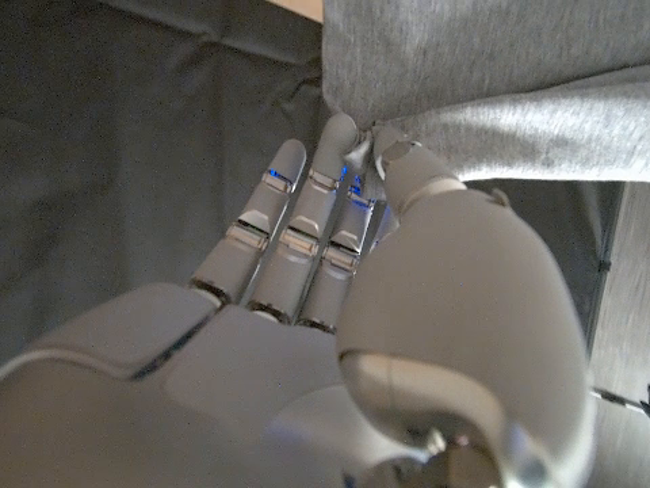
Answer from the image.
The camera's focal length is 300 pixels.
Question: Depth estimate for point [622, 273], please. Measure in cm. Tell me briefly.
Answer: Close to 128.9 centimeters.

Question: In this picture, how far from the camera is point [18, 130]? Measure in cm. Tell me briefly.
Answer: Approximately 24.6 centimeters.

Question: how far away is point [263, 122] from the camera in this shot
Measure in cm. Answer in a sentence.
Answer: I'd estimate 32.1 centimeters.

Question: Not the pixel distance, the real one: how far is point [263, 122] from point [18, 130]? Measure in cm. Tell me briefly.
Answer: Roughly 19.0 centimeters.

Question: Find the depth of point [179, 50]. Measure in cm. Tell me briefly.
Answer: Close to 28.1 centimeters.

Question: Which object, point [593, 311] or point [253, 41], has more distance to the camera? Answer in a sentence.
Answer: Point [593, 311] is more distant.

